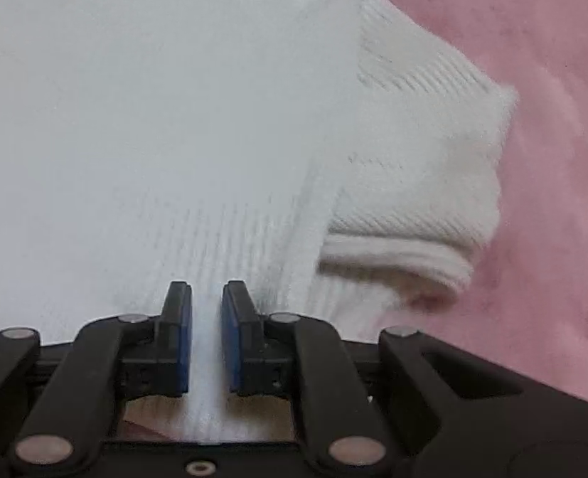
Input: Give me the range from the camera to pixel column 239, row 60. A rough figure will do.
Output: 23 cm.
Input: Relative to the camera, is pixel column 586, row 204 farther off than pixel column 165, row 350?
Output: Yep.
Input: Given 10 cm, is pixel column 256, row 143 nearer the camera than that?
Output: Nope.
Input: Pixel column 490, row 322 closer than 13 cm to the lens?
Output: Nope.
Input: Of pixel column 311, row 85 and pixel column 564, row 382, which one is farther from the camera?
Output: Pixel column 311, row 85.
